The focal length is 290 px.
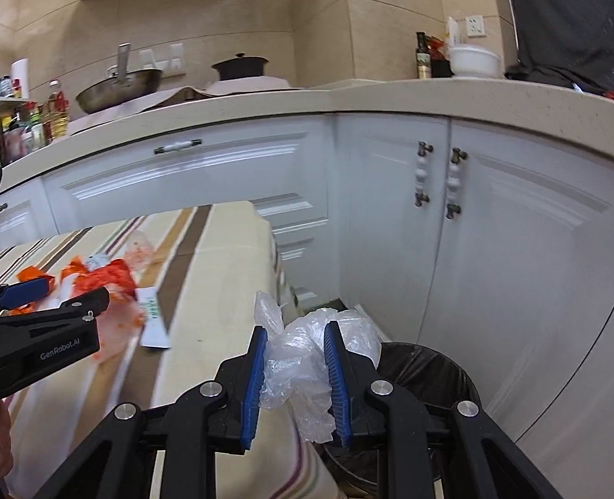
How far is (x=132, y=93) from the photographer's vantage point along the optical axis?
2.162 ft

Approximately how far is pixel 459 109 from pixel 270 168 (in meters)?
0.504

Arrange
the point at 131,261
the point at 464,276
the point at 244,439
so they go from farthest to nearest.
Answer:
the point at 464,276 → the point at 131,261 → the point at 244,439

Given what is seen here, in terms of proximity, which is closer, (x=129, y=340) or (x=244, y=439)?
(x=244, y=439)

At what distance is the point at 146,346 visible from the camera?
193mm

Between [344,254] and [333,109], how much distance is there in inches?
17.50

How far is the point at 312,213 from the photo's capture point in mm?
840

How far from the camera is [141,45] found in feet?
2.709

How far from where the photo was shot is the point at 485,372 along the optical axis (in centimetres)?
41.8

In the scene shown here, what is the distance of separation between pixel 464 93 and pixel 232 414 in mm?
447

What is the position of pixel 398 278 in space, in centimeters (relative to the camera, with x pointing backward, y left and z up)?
(-65.0, -21.7, -6.8)

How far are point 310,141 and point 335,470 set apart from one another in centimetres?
73.7

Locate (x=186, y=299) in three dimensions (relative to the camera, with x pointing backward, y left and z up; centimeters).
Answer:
(-25.6, 11.6, -4.7)

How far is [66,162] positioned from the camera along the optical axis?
0.496 meters

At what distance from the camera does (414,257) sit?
578mm

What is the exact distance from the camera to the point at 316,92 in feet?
2.186

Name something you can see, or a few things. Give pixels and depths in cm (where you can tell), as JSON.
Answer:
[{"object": "crumpled clear plastic bag", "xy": [298, 360]}, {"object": "black-lined trash bin", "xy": [426, 379], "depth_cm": 44.2}]

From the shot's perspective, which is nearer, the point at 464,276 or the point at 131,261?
the point at 131,261
